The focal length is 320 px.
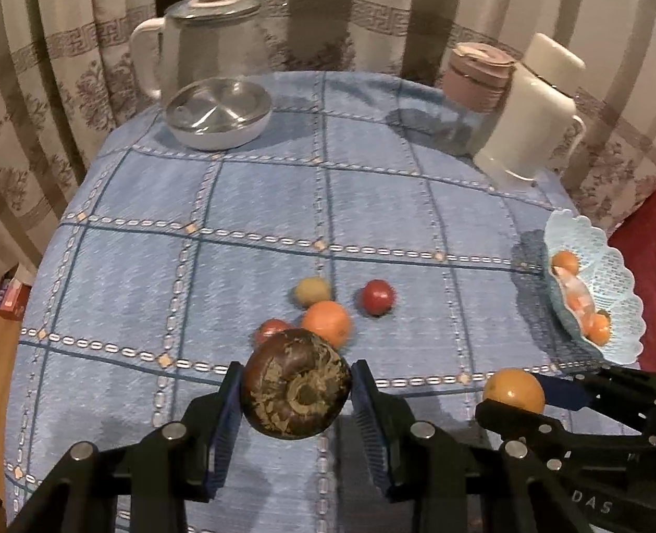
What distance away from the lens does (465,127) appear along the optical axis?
443mm

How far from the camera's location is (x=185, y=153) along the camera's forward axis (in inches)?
14.46

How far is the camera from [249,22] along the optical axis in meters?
0.267

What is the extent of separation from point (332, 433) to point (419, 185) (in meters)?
0.299

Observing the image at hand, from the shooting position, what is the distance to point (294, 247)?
30.4 centimetres

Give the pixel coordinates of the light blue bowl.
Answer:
[614, 277]

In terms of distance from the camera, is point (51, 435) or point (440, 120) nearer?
point (51, 435)

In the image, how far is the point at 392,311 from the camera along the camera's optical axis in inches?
11.16

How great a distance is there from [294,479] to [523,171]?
1.615ft

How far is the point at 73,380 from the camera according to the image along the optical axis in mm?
188

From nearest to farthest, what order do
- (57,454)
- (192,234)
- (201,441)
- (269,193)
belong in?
(201,441) < (57,454) < (192,234) < (269,193)

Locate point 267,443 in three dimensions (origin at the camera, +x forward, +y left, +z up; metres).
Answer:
(0.204, 0.042, -0.128)

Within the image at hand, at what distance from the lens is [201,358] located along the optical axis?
0.232 meters

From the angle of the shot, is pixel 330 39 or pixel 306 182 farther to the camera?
pixel 330 39

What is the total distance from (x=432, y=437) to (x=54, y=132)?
0.746 m

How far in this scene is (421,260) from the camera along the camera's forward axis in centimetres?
32.2

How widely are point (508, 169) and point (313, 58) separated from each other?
15.35 inches

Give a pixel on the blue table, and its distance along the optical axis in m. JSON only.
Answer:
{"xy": [248, 203], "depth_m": 0.323}

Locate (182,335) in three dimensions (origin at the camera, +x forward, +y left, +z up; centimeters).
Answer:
(23.8, 11.8, -5.6)

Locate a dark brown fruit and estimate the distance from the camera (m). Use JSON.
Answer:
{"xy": [295, 390], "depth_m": 0.104}
